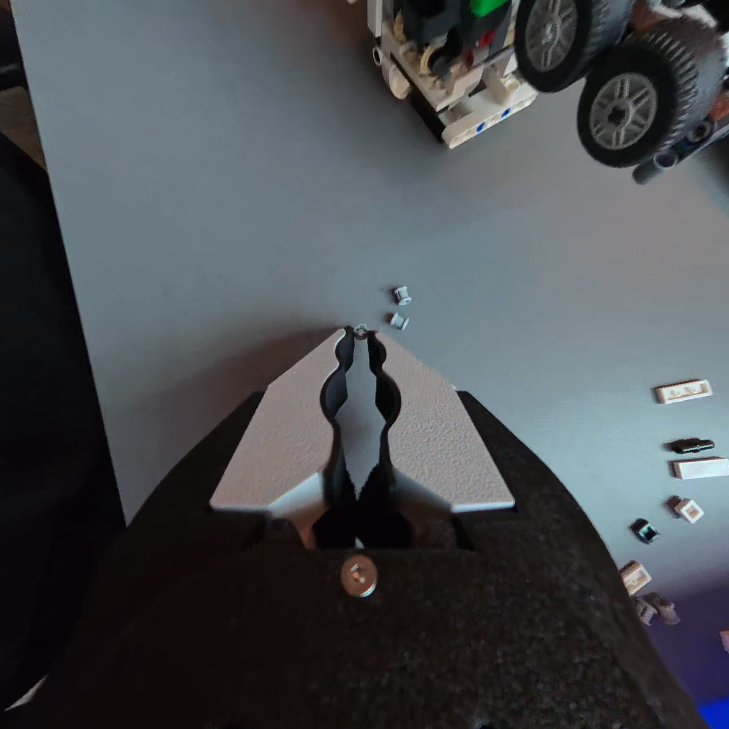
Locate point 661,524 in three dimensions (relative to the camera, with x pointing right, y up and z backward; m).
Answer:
(0.145, -0.078, -0.149)

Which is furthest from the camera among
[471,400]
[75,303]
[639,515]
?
[75,303]

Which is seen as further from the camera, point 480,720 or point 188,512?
point 188,512

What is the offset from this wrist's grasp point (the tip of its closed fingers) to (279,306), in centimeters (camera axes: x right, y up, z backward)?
(-4.6, 1.7, -1.4)

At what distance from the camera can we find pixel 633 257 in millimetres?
165

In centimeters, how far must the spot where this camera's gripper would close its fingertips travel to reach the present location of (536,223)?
11.6

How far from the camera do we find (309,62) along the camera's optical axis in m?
0.18

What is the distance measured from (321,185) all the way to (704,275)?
0.699 ft

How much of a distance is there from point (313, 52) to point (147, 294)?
0.17 metres

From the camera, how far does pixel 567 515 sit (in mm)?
62

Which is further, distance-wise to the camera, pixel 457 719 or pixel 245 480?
pixel 245 480

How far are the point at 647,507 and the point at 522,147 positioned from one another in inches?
7.92

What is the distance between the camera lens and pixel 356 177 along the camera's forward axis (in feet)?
0.57

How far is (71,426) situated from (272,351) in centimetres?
11.3

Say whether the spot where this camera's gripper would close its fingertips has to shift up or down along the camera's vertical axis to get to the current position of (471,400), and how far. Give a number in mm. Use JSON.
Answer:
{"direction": "down", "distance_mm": 26}

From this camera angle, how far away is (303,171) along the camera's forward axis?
6.93 inches

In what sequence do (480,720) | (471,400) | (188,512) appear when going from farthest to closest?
(471,400)
(188,512)
(480,720)

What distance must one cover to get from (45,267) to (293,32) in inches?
7.94

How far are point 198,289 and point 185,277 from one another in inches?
0.41

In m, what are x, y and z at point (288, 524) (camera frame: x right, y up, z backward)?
(-0.015, -0.031, -0.060)

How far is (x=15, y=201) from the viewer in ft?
0.56

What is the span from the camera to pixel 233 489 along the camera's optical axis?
0.07 m

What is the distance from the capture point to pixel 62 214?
17.5 cm

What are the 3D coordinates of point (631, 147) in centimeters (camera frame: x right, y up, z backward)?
(7.7, 6.2, -8.8)

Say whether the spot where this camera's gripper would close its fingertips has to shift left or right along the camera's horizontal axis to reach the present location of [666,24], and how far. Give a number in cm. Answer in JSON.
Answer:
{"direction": "right", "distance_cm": 7.3}

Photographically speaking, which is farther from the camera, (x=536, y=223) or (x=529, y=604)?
(x=536, y=223)

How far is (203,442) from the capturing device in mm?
79
